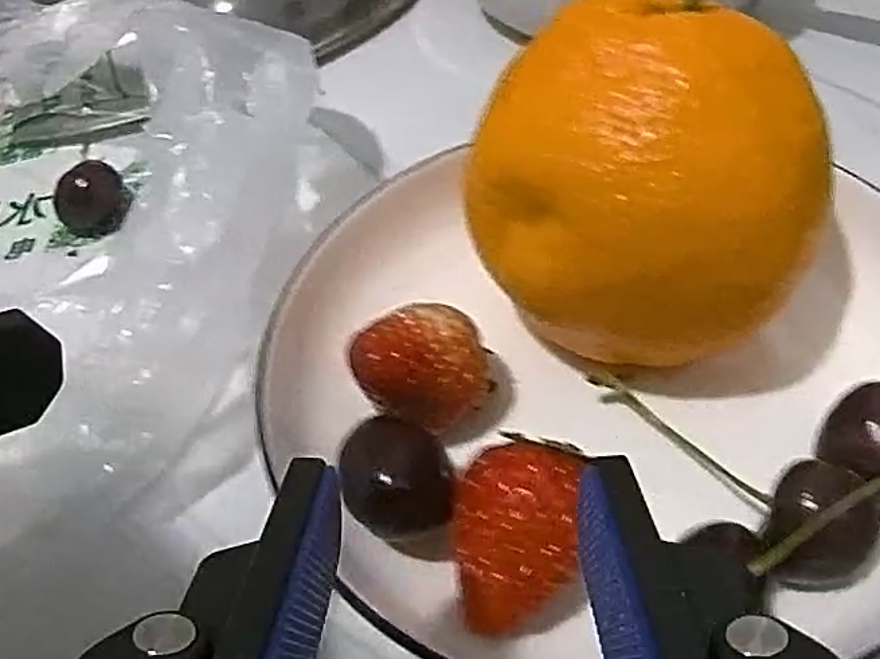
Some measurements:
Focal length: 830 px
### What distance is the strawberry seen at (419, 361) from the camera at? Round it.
19 cm from the camera.

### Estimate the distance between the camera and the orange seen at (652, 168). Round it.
Somewhere near 16 cm.

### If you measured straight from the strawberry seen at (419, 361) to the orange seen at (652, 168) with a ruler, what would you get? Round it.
I get 7 cm.

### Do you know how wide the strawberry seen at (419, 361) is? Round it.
3 cm

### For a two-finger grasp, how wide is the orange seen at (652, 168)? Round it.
I'd estimate 8 cm.

